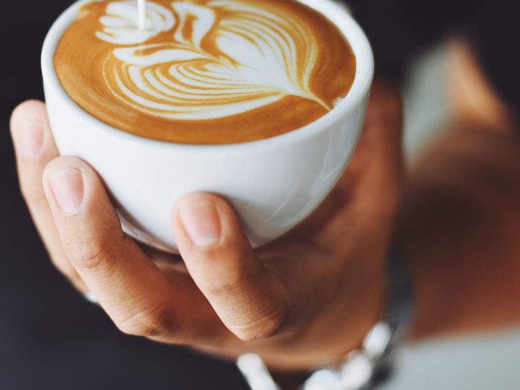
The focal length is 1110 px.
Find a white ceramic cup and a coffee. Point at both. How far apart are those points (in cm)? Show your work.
White ceramic cup: at (220, 167), depth: about 31.8 cm
Coffee: at (204, 64), depth: about 36.5 cm
Difference across the image: about 3.0 cm
Depth difference = 36.5 - 31.8 = 4.7 cm
Straight-line distance = sqrt(difference across the image^2 + depth difference^2) = sqrt(3.0^2 + 4.7^2) = 5.6 cm
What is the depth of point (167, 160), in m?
0.317
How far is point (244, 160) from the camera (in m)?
0.317
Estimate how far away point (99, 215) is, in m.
0.323
